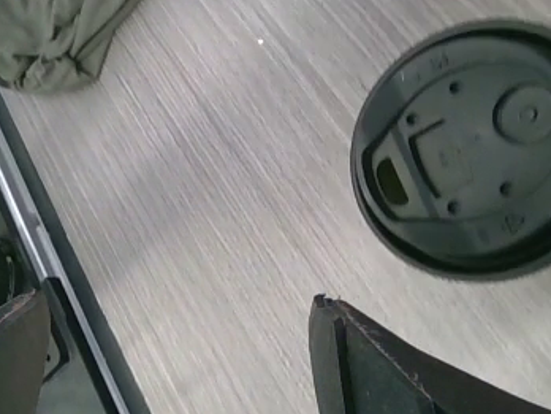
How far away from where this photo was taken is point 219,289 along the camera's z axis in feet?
1.28

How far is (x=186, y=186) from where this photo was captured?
40.9 cm

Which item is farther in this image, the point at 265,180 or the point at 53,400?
the point at 53,400

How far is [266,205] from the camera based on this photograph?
374 millimetres

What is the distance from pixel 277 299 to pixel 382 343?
25.7cm

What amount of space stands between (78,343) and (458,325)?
286 millimetres

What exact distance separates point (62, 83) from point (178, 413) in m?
0.26

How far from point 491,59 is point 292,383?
0.22 m

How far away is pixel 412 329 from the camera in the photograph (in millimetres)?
323

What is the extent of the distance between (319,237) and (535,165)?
0.17m

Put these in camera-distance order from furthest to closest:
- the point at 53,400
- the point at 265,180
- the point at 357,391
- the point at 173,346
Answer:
the point at 53,400 > the point at 173,346 > the point at 265,180 > the point at 357,391

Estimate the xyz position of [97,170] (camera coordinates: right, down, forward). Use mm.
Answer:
(-135, -28, 458)

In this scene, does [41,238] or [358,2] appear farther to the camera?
[41,238]

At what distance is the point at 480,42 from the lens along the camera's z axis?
0.21m

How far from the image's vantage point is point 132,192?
437 millimetres

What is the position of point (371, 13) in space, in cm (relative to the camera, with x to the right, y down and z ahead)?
(5.0, -10.3, 34.5)

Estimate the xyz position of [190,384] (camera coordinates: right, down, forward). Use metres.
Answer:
(-0.056, 0.117, 0.400)

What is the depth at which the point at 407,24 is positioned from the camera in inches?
13.15

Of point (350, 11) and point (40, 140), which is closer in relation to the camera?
point (350, 11)

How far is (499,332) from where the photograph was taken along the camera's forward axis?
30.1 cm

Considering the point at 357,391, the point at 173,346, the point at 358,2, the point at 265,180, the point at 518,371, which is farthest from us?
the point at 173,346

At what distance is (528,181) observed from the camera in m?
0.20

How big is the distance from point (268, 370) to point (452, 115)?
20.8cm
